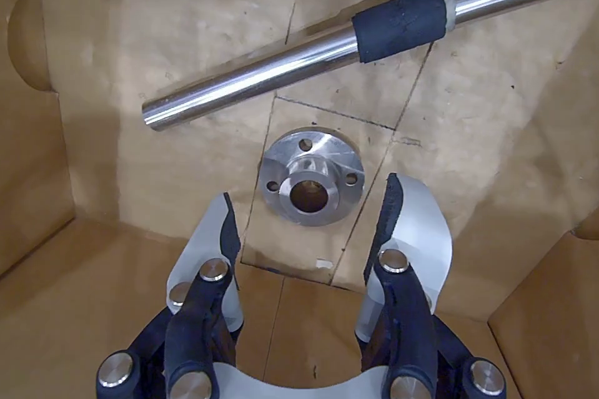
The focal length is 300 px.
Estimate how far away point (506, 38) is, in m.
0.119
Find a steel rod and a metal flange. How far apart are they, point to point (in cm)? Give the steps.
Steel rod: pixel (278, 66), depth ≈ 12.1 cm
Metal flange: pixel (311, 178), depth ≈ 14.8 cm
Difference in the image plane ≈ 4.7 cm
Depth difference = 14.8 - 12.1 = 2.7 cm
Total distance = √(difference in the image plane² + depth difference²) = √(4.7² + 2.7²) = 5.4 cm
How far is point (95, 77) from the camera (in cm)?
14.1
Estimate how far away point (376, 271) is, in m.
0.083
